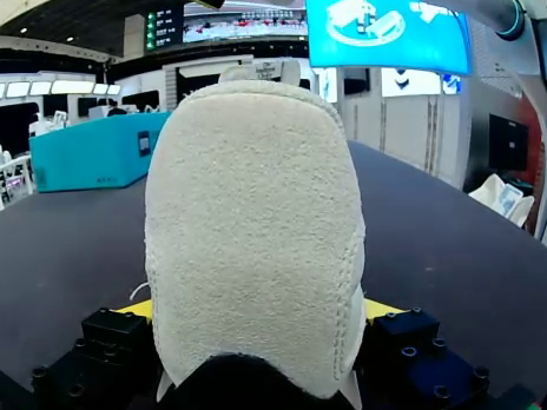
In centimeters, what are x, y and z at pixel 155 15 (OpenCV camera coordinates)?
(-292.8, -479.9, 441.5)

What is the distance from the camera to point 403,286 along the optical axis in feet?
0.539

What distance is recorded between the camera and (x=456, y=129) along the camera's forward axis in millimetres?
1566

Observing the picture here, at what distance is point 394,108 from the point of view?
3919mm

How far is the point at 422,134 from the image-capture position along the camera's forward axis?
3.381m

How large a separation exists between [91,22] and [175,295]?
720.2cm

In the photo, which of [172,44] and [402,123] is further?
[172,44]

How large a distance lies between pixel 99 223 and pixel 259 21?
6.356 metres

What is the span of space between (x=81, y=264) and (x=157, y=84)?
673.6 centimetres

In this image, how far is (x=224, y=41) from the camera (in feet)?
17.002

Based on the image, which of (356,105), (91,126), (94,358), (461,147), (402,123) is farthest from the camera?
(356,105)

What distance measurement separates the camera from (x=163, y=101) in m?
5.625

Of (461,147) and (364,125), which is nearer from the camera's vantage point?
(461,147)

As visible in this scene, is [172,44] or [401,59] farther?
[172,44]

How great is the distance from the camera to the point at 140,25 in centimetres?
453.5

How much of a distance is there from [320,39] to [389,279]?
1.614 meters

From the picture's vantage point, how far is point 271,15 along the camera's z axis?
15.566 feet

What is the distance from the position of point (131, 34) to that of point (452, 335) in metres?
7.433

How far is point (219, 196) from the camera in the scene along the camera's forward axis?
5.8cm

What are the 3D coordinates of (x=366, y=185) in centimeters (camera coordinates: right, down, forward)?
(16.0, -3.3, 41.1)

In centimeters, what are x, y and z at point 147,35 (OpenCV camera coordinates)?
(-312.8, -430.4, 465.3)

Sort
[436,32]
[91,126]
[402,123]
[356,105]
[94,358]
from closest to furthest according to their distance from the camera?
[94,358] → [91,126] → [436,32] → [402,123] → [356,105]

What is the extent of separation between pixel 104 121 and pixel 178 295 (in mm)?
458
